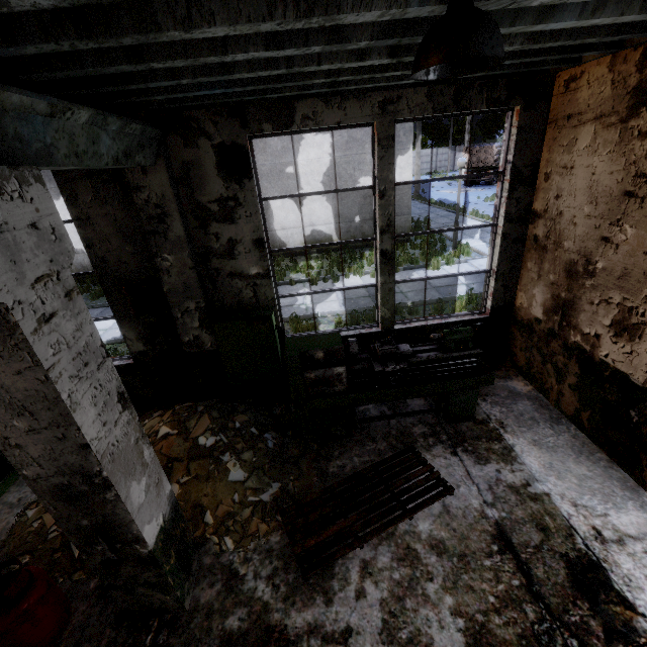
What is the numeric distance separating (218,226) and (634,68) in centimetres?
506

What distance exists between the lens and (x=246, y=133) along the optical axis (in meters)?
4.24

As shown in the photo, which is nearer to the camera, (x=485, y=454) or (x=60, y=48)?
(x=60, y=48)

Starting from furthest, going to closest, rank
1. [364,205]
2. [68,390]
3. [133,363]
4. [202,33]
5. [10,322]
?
[364,205] → [133,363] → [68,390] → [202,33] → [10,322]

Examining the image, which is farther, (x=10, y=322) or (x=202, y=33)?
(x=202, y=33)

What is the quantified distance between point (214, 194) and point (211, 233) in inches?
21.2

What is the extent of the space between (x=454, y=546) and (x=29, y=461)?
388cm

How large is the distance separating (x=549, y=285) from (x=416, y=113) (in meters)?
3.15

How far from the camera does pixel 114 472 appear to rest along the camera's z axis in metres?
2.36

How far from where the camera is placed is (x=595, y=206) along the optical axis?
393 cm

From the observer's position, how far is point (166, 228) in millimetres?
4445

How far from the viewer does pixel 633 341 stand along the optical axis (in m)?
3.68

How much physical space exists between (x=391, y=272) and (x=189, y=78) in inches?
142

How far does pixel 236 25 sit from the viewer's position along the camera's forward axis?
70.6 inches

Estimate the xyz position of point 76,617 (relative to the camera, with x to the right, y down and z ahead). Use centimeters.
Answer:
(-246, 292, 322)

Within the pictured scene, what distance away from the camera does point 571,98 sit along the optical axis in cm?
407

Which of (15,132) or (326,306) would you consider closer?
(15,132)

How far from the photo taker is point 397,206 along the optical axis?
14508mm

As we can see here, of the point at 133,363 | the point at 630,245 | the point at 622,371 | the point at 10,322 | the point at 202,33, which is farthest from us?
the point at 133,363

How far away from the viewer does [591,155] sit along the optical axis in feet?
12.8

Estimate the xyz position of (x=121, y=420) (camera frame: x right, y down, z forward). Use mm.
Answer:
(-1572, 753, 2521)

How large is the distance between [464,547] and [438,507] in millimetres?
465

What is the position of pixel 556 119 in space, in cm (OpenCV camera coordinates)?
(313, -274, 434)
